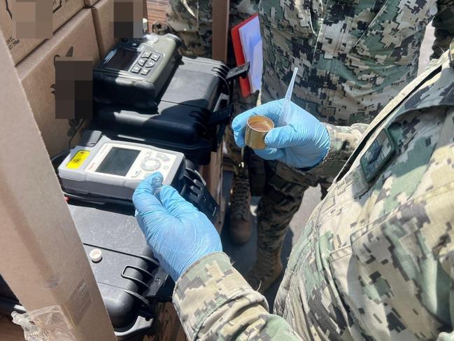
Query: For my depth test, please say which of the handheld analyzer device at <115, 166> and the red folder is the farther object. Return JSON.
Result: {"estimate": "red folder"}
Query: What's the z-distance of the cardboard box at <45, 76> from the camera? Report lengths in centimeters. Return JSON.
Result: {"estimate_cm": 96.0}
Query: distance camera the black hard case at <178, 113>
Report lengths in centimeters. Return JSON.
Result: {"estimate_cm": 106.1}
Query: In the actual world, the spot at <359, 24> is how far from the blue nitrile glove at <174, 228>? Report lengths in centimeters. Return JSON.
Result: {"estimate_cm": 58.8}
